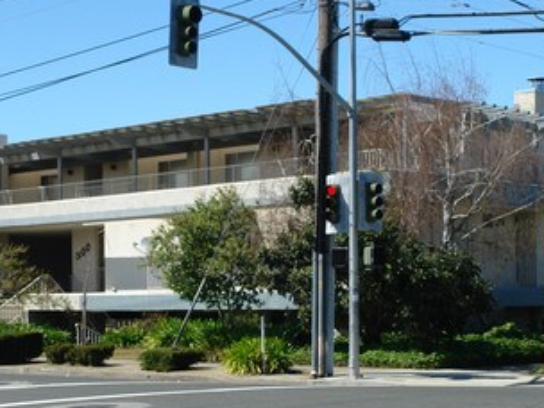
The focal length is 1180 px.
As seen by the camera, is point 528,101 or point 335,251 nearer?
point 335,251

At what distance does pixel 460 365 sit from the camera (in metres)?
27.6

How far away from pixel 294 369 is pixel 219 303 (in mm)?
5239

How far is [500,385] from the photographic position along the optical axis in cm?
2267

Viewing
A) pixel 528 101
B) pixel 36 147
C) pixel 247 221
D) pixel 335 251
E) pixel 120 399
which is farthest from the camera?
pixel 36 147

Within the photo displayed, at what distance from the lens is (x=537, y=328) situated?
3829cm

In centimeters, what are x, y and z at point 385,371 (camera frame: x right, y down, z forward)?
(258, 379, 2658)

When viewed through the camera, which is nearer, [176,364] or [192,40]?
[192,40]

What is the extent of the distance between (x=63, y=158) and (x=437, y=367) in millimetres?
27510

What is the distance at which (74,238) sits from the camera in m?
48.3

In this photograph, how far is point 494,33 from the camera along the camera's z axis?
21.8 meters

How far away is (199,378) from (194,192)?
51.1 ft

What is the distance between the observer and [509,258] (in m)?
36.4

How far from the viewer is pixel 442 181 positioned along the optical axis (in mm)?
32203

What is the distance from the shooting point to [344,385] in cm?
2319

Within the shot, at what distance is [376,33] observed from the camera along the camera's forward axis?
23.5 meters

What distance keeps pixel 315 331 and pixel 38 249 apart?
97.8 ft

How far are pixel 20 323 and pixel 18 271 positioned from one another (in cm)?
212

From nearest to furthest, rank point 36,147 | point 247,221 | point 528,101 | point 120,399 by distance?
point 120,399 < point 247,221 < point 528,101 < point 36,147

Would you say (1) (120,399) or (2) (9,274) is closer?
(1) (120,399)

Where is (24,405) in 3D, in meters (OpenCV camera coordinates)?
(-3.92, 3.19, 18.58)

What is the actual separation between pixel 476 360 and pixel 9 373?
11485 millimetres

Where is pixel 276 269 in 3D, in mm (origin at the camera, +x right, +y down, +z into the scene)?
(113, 1650, 29725)
